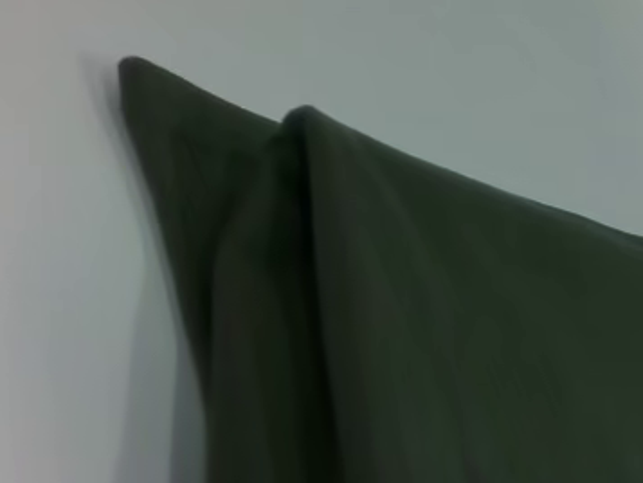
### How far does the camera sit from the shirt near (541,474)?
A) 291 millimetres
B) 489 millimetres
C) 820 millimetres
D) 1377 millimetres
A)

### How much distance separates the camera from the surface at (451,296)?
A) 324 millimetres
B) 670 millimetres
A)

### Depth reading at the surface at (27,40)?
A) 146 millimetres
B) 288 millimetres
B)

### Depth order question: does the surface at (490,336) come after the surface at (588,173) going away from the camera?
A) Yes
B) No
B)

### What is the true 3D distance from the surface at (27,40) to the surface at (290,170)?
A) 156 millimetres
B) 319 millimetres
C) 37 millimetres
D) 76 millimetres
D)

### Depth reading at the surface at (622,404)?
A) 168 millimetres
B) 342 millimetres
B)

